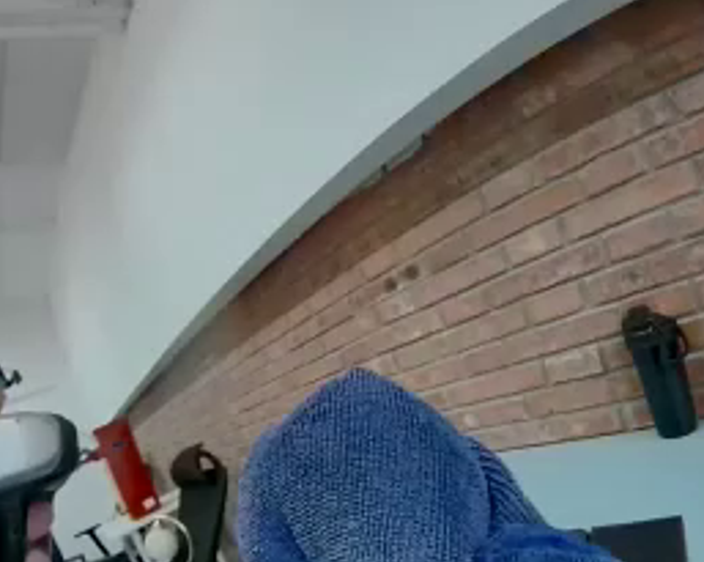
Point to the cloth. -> (382,516)
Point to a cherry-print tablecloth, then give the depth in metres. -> The camera can't see the cherry-print tablecloth from here.
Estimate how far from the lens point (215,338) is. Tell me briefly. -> The depth of point (215,338) is 1.68 m.
